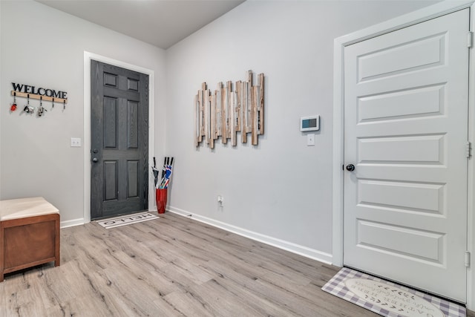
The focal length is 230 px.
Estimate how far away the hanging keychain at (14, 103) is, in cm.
272.7
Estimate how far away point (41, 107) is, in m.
2.912
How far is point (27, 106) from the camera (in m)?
2.822
